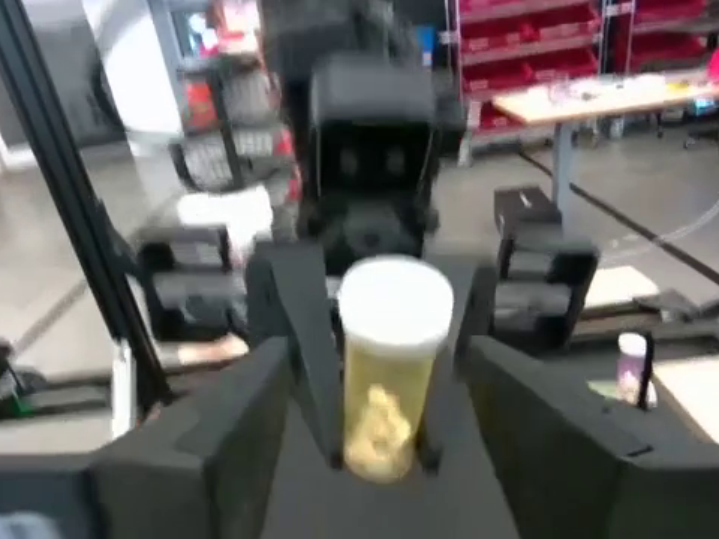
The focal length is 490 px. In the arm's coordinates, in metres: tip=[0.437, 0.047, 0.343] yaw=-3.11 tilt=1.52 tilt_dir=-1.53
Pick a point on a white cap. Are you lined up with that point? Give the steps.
White cap: at (396, 294)
Spot straight below the gripper: (377, 354)
Error right in the picture ≈ 0.007 m
Error up in the picture ≈ 0.014 m
Picture right, in the arm's axes = (cos(yaw), sin(yaw)) = (cos(-3.11), sin(-3.11)) = (-1.000, -0.032)
Picture up, in the arm's axes = (-sin(yaw), cos(yaw)) = (0.032, -1.000)
Move = error right * picture right + error up * picture up = 0.007 * (-1.000, -0.032) + 0.014 * (0.032, -1.000) = (-0.007, -0.014) m
Goal = tip + move = (0.437, 0.047) + (-0.007, -0.014) = (0.430, 0.033) m
Length of the move = sqrt((-0.007)^2 + (-0.014)^2) = 0.016 m
Lined up (within 0.02 m)? 0.016 < 0.02, so yes
